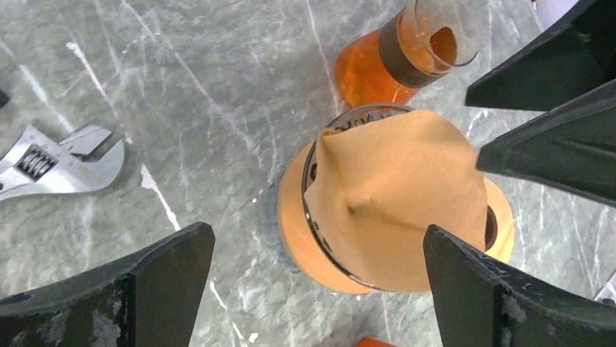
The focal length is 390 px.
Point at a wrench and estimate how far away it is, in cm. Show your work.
Position in the image: (41, 167)
Opposite edges: (29, 125), (42, 193)
Span in the image = √((42 − 29)² + (193 − 125)²) = 69 px
Real span ≈ 5.0 cm
Depth = focal length × real span ÷ span in the image = 390 × 5.0 ÷ 69 = 28.3 cm
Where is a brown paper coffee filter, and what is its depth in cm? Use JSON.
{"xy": [400, 182], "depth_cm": 19.0}
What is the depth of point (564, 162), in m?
0.179
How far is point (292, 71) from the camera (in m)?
0.393
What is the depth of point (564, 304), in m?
0.074
